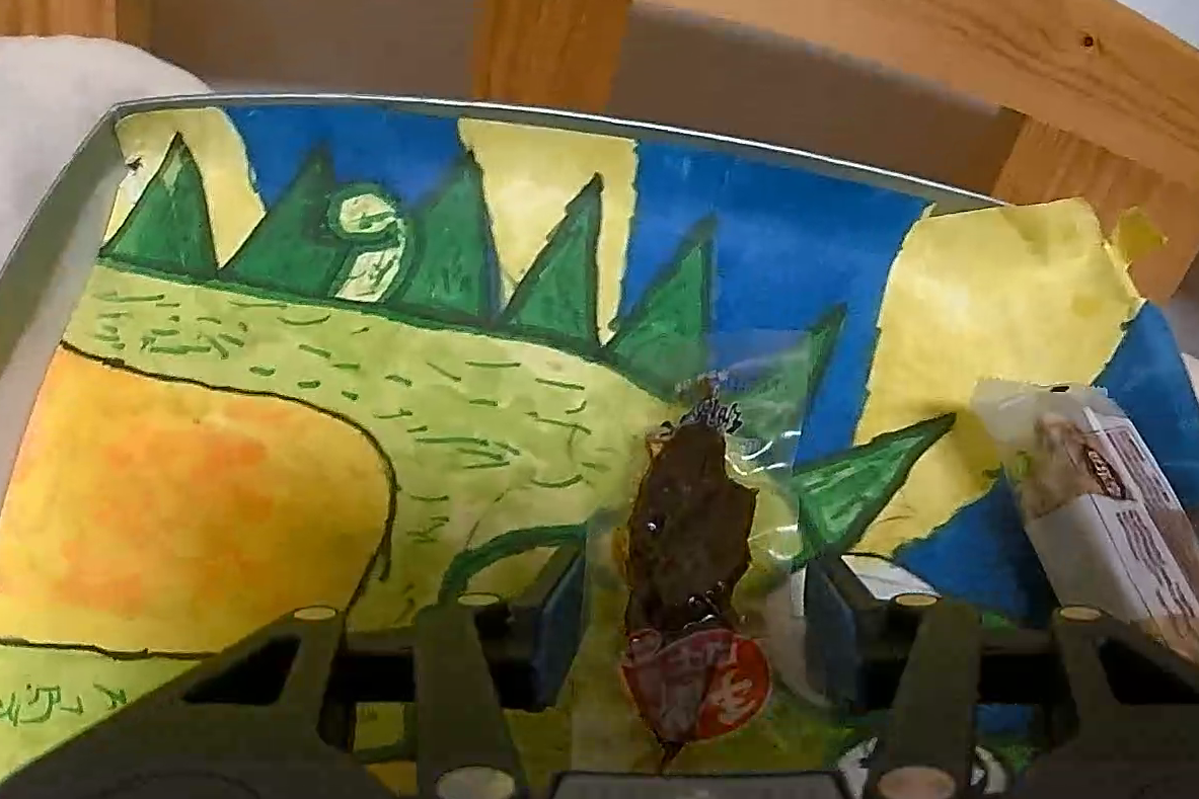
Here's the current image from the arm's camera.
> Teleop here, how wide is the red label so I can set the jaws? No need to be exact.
about 27 mm
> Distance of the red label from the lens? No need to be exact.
about 135 mm
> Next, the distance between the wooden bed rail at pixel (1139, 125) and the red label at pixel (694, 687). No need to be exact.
about 252 mm
